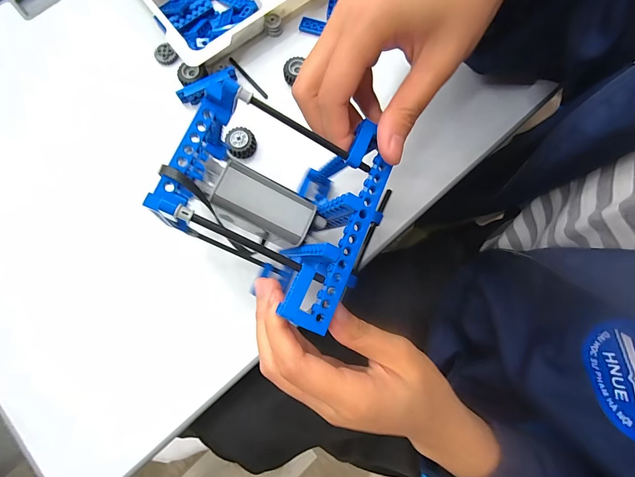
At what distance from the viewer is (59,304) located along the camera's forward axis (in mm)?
332

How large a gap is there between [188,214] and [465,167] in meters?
0.27

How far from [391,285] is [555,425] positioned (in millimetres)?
183

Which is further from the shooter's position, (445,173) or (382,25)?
(445,173)

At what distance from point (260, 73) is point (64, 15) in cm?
23.5

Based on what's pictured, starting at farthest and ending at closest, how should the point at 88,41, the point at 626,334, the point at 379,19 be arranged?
the point at 88,41, the point at 626,334, the point at 379,19

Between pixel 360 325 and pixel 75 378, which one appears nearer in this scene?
pixel 360 325

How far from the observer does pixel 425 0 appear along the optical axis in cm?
15.9

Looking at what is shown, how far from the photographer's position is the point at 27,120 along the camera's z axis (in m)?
0.37

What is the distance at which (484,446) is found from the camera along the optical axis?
22.1cm

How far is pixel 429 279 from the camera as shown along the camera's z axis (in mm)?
367

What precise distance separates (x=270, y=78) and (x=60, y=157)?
253mm

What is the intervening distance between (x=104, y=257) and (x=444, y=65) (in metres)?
0.36

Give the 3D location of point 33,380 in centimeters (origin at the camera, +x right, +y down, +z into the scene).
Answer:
(-25.5, 12.8, 29.6)

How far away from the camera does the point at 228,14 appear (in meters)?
0.35

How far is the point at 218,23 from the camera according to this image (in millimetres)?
351

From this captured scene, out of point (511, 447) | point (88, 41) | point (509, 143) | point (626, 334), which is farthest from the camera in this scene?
point (88, 41)

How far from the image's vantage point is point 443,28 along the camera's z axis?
0.544 feet

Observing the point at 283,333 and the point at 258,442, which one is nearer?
the point at 283,333

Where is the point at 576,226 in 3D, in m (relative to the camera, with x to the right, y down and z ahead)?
(0.193, -0.009, 0.244)

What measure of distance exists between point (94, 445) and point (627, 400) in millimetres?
389

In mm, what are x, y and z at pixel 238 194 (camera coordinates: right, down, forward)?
(-49, -28, 205)

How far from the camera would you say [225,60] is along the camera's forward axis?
35.2 cm
